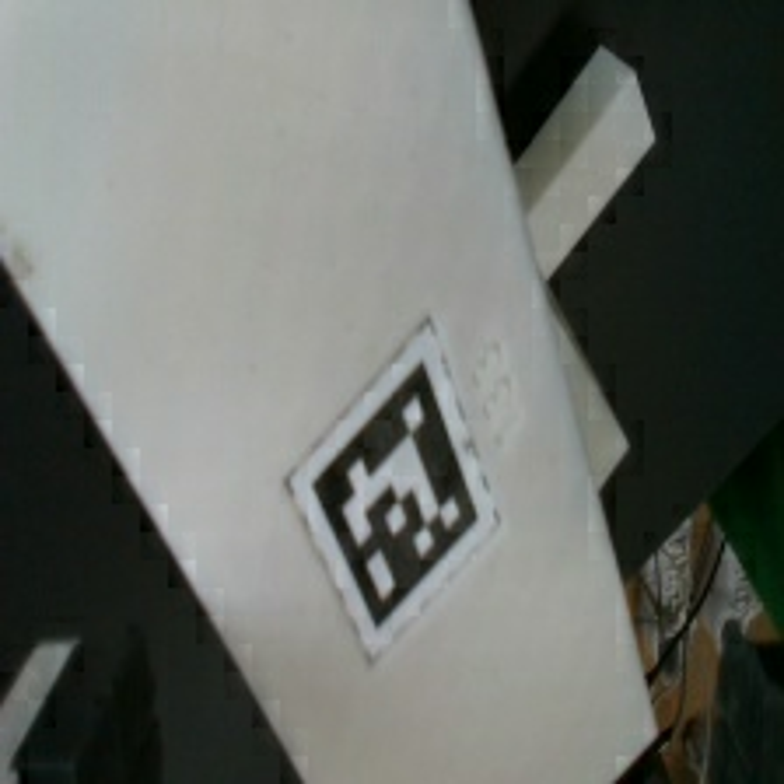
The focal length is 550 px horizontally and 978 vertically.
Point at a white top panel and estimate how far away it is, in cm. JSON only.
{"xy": [246, 316], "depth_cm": 7.3}
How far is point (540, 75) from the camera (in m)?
0.245
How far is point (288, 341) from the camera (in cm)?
7.6
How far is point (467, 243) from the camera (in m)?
0.077
